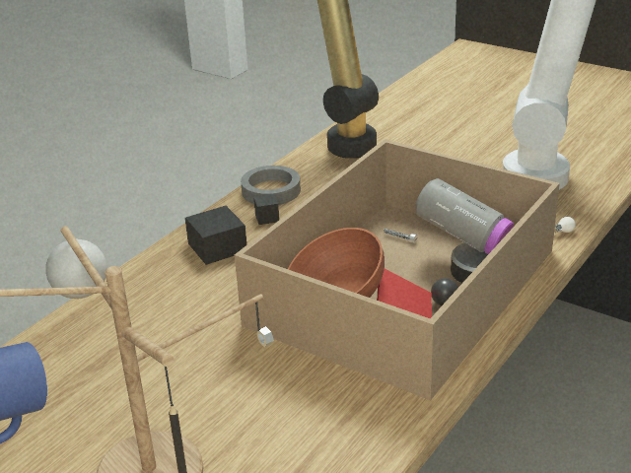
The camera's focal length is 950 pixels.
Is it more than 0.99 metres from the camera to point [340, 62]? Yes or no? yes
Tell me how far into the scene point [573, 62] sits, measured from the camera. 1.52 metres.
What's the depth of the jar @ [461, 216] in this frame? It's 1.38 metres away.
